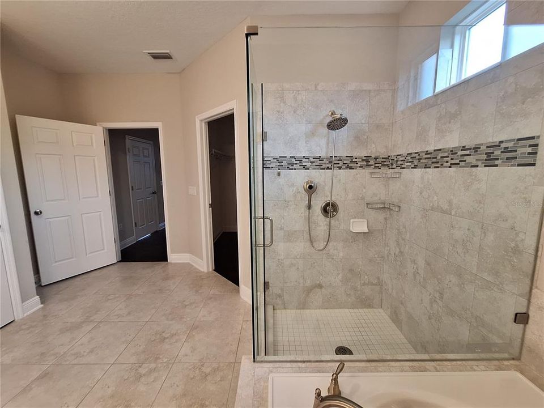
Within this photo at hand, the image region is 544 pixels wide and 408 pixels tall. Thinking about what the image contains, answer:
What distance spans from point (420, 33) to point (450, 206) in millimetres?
1368

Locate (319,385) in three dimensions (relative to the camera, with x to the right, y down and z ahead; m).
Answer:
(0.23, 0.89, 1.07)

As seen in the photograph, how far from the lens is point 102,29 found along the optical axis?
6.84ft

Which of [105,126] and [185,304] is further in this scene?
[105,126]

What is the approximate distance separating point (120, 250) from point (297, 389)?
3.62 m

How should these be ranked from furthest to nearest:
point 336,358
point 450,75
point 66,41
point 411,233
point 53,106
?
point 53,106 → point 66,41 → point 411,233 → point 450,75 → point 336,358

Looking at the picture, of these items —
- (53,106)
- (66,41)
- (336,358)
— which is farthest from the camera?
(53,106)

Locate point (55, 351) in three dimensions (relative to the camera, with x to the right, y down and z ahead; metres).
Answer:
(-1.65, 1.13, 1.67)

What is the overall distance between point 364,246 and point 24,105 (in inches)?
162

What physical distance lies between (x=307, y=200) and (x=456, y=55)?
1.46 metres

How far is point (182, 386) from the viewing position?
1.40 meters

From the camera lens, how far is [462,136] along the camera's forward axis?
4.43 feet

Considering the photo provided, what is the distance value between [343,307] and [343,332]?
34cm

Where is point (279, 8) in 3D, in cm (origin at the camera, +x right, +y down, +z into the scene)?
(6, -168, 187)

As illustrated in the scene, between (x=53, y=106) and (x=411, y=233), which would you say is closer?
(x=411, y=233)

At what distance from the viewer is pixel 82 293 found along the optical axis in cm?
248

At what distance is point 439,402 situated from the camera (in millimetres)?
1036

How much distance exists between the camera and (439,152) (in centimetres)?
152

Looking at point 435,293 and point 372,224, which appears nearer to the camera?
point 435,293

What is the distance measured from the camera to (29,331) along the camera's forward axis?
187cm

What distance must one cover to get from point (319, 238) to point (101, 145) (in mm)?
3187

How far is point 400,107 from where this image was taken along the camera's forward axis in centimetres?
186

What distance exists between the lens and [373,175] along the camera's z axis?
2.02 meters
